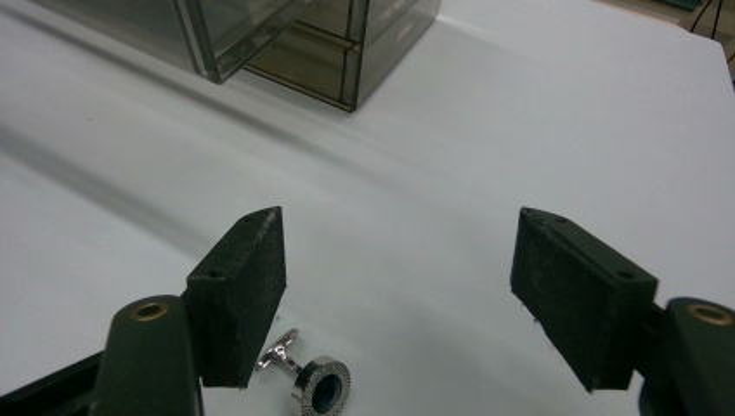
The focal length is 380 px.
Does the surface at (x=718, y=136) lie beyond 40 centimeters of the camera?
No.
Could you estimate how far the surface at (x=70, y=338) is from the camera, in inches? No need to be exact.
5 inches.
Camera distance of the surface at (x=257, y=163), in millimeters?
167 millimeters.
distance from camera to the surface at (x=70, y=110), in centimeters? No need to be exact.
17 centimeters.
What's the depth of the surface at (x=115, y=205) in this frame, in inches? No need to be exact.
6 inches.
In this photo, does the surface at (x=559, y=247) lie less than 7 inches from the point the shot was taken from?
Yes.
